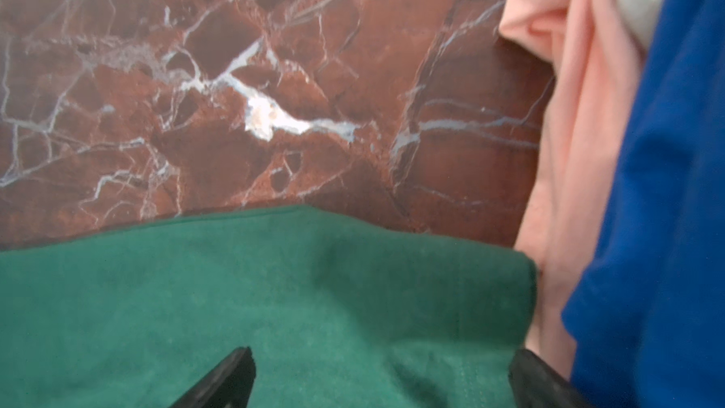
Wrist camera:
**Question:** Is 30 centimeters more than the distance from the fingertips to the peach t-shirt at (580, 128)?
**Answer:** Yes

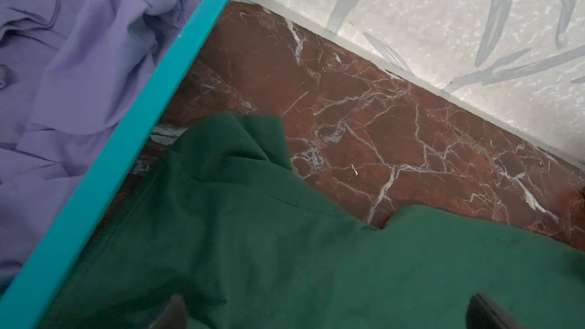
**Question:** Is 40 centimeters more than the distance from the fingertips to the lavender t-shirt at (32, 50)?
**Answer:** Yes

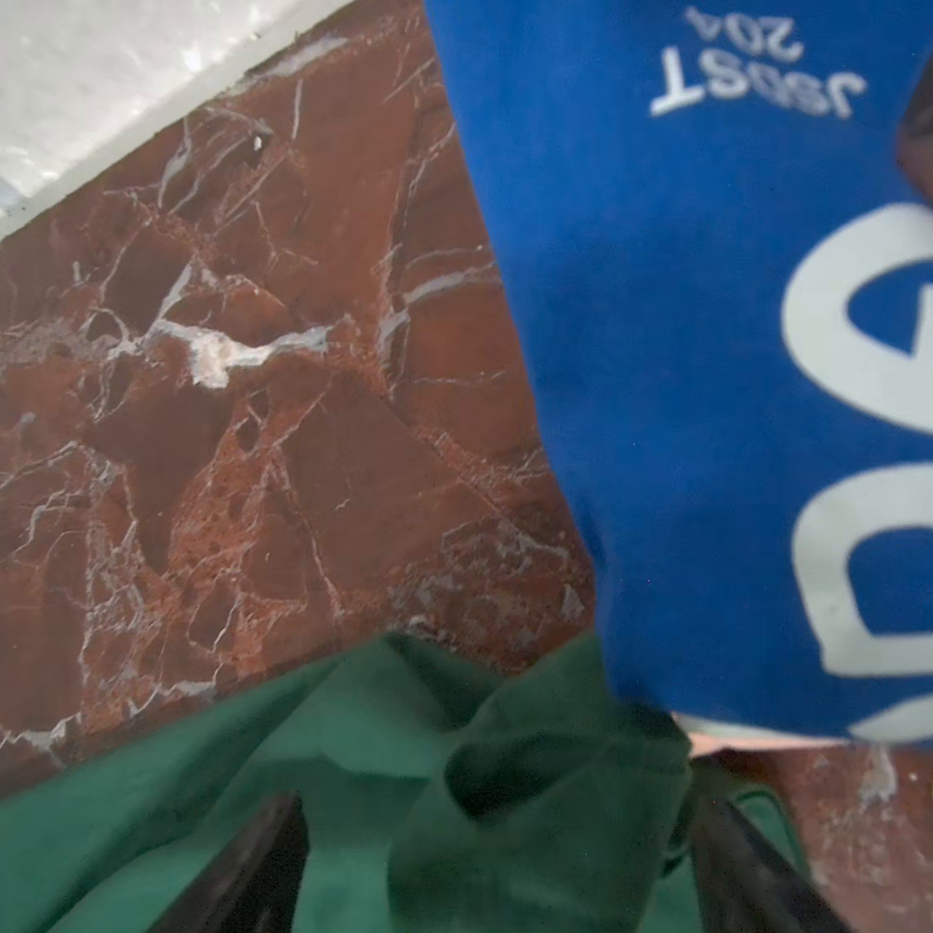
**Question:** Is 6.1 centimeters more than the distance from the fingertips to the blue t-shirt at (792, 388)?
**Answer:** No

